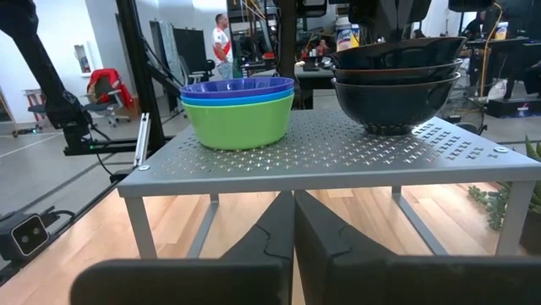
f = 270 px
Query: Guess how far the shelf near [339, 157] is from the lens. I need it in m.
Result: About 0.233 metres.
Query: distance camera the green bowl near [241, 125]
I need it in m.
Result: About 0.248 metres.
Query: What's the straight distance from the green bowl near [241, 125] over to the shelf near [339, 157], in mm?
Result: About 90 millimetres.
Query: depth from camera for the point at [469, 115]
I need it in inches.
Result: About 133.0 inches.
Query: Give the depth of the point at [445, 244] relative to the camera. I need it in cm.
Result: About 34.1 centimetres.
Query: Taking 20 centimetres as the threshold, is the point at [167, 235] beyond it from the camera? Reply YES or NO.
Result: YES.
